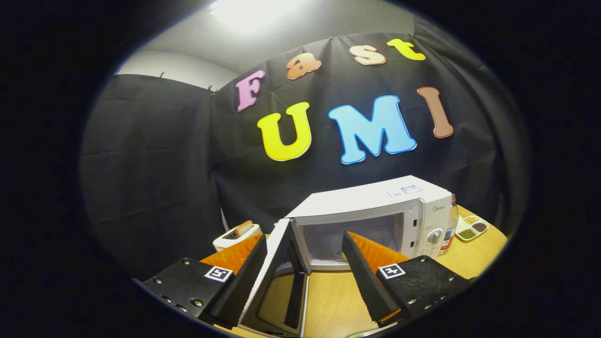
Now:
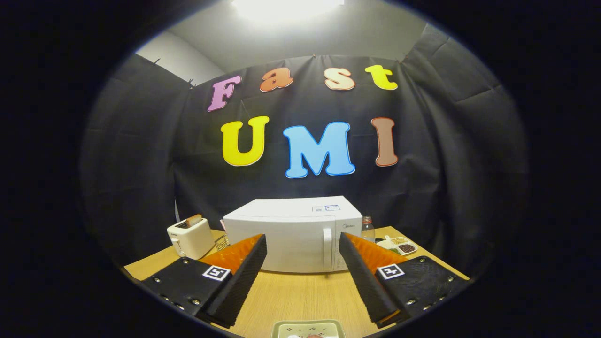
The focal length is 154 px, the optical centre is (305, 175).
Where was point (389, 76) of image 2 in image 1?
[412, 47]
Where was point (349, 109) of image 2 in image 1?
[390, 81]
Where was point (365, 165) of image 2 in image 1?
[424, 139]
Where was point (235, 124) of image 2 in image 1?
[272, 117]
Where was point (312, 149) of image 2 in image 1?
[365, 127]
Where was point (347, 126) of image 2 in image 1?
[396, 98]
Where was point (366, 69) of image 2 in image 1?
[388, 43]
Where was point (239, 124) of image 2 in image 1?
[277, 115]
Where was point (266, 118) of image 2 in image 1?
[306, 104]
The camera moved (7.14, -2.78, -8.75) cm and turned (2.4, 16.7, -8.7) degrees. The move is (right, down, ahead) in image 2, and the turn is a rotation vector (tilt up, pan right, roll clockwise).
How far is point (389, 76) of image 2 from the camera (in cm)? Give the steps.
In image 1: (412, 47)
Lens distortion: too large to triangulate
Estimated depth ≈ 68.1 cm
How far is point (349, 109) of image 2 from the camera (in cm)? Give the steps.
In image 1: (390, 81)
Lens distortion: too large to triangulate
Estimated depth ≈ 72.2 cm
